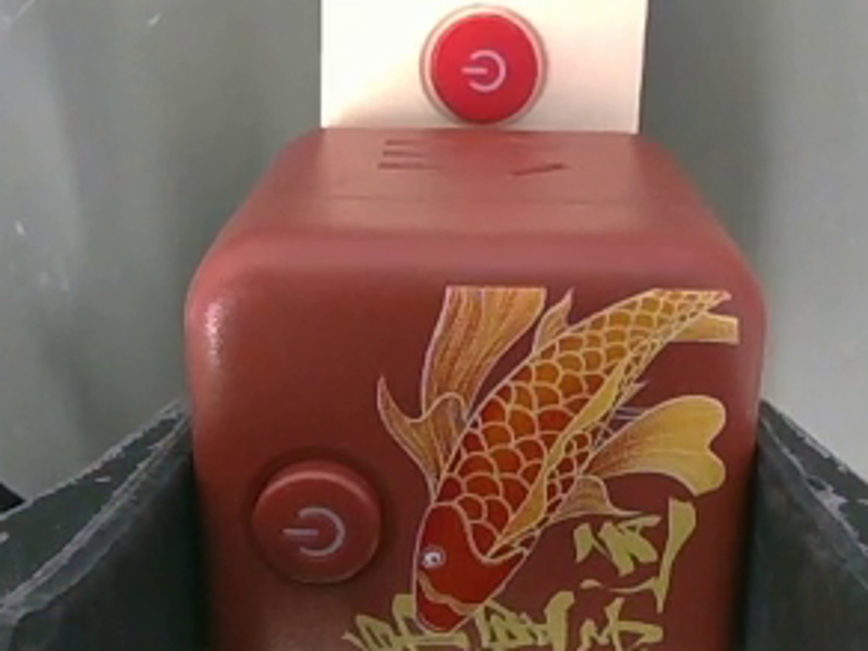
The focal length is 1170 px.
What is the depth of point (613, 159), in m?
0.144
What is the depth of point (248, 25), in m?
0.231
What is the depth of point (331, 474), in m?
0.113
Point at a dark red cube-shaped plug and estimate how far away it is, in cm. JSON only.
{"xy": [480, 346], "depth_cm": 11.2}
